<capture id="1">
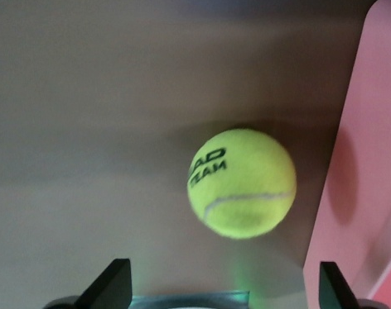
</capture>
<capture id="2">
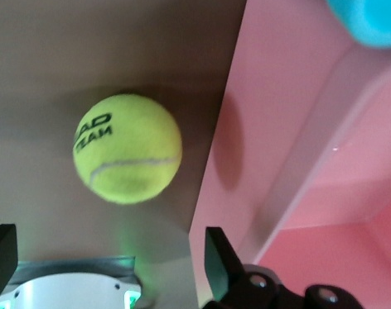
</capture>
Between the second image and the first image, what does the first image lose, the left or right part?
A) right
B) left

A

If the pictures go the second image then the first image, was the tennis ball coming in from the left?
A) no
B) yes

B

